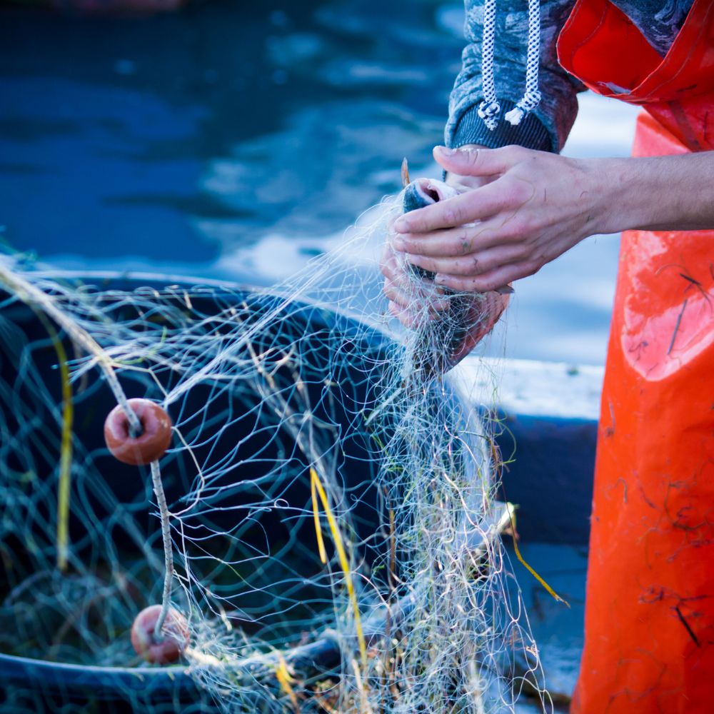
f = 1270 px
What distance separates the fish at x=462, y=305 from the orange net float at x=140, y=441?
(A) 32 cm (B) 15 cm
(A) 32 cm
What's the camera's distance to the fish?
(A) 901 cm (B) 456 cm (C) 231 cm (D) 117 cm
(D) 117 cm
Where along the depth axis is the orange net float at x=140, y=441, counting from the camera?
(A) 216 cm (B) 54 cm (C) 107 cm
(C) 107 cm
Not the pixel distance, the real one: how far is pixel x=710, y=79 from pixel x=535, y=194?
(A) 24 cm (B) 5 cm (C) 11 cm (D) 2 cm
(A) 24 cm
